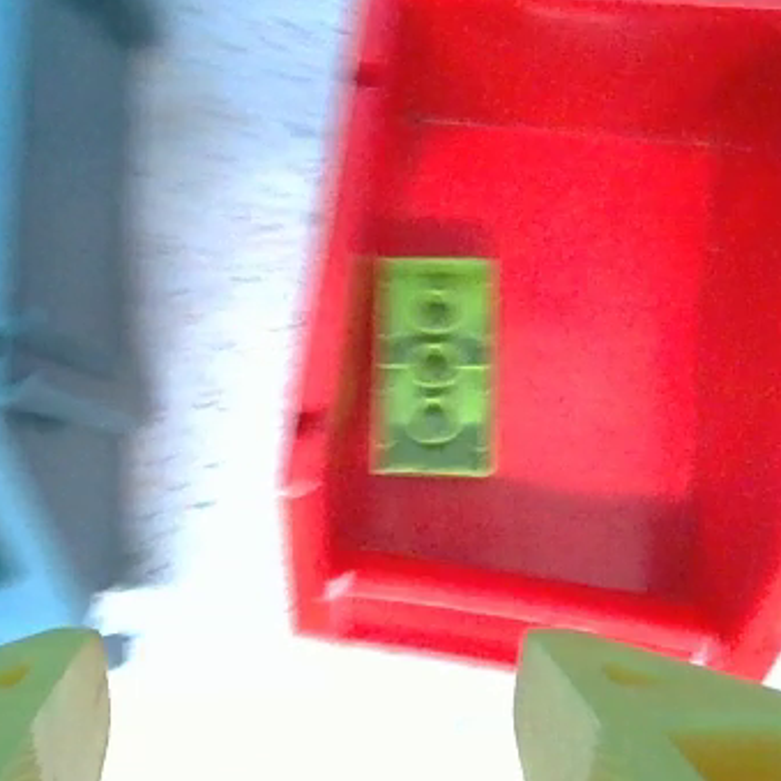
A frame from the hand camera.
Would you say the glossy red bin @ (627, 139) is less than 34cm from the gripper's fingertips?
yes

